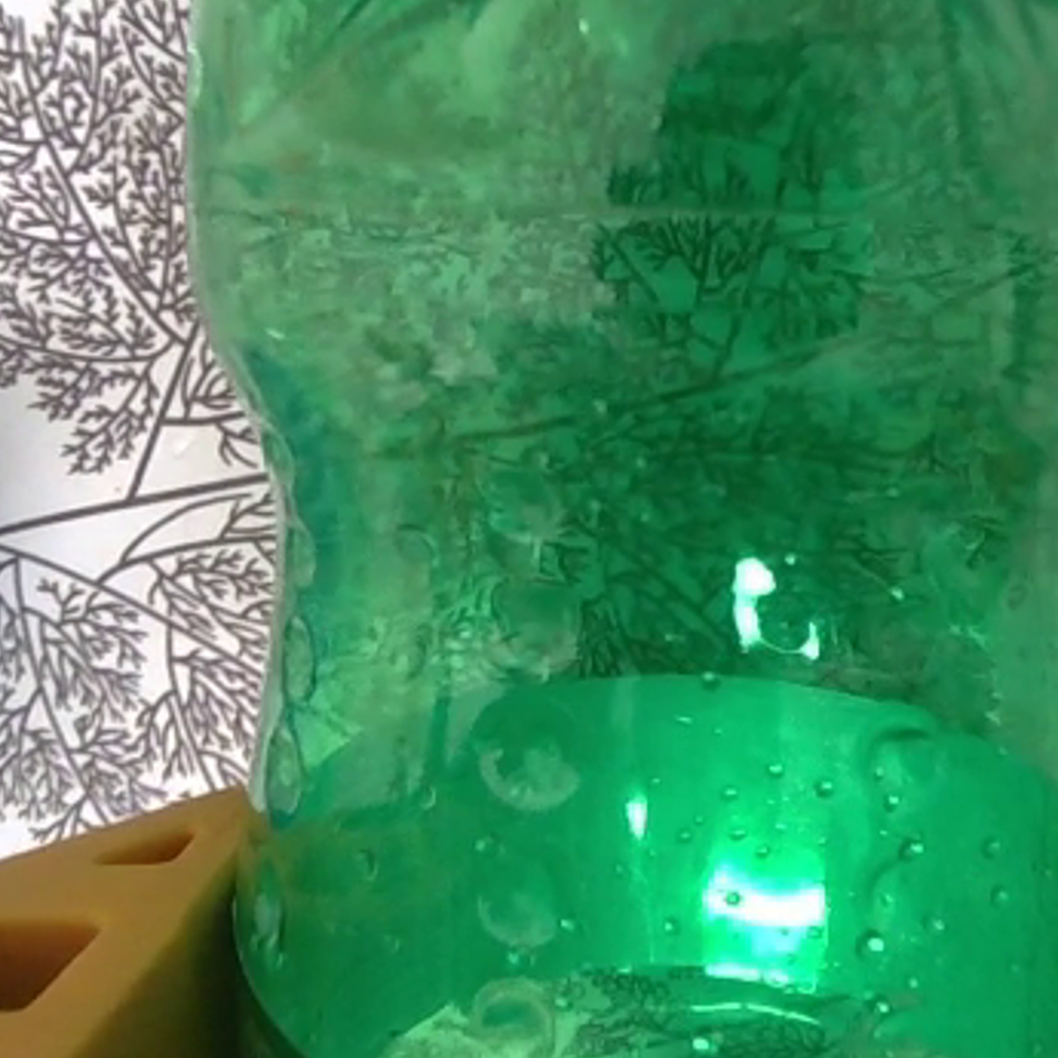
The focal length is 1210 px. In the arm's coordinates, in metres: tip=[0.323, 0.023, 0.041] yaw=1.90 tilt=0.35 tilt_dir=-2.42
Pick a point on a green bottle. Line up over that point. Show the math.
Green bottle: at (716, 182)
Spot straight below the gripper: (688, 848)
Error right in the picture ≈ 0.004 m
Error up in the picture ≈ 0.049 m
Picture right, in the arm's axes = (cos(yaw), sin(yaw)) = (cos(1.90), sin(1.90)) = (-0.323, 0.946)
Picture up, in the arm's axes = (-sin(yaw), cos(yaw)) = (-0.946, -0.323)
Move = error right * picture right + error up * picture up = 0.004 * (-0.323, 0.946) + 0.049 * (-0.946, -0.323) = (-0.048, -0.012) m
Target = tip + move = (0.323, 0.023) + (-0.048, -0.012) = (0.275, 0.011) m
Distance to move = sqrt((-0.048)^2 + (-0.012)^2) = 0.049 m
Already lined up (within 0.02 m)? 0.049 >= 0.02, so no
